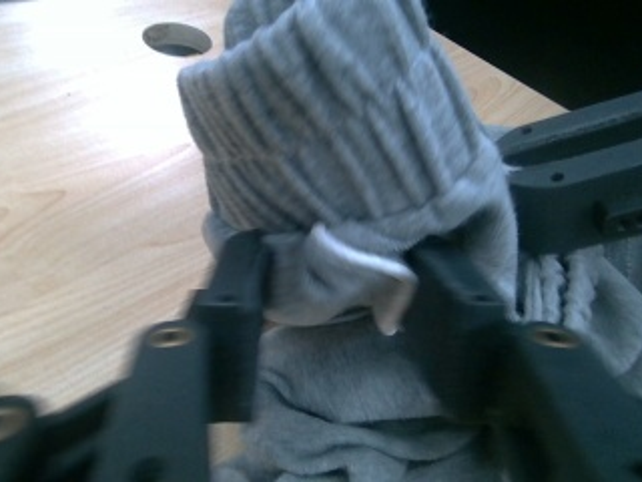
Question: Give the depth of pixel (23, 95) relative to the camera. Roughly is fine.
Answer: 23 cm

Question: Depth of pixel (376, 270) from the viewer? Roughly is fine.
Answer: 9 cm

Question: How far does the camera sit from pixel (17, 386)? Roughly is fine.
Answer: 14 cm

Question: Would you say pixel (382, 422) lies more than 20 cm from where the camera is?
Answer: No

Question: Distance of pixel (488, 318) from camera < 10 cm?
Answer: Yes

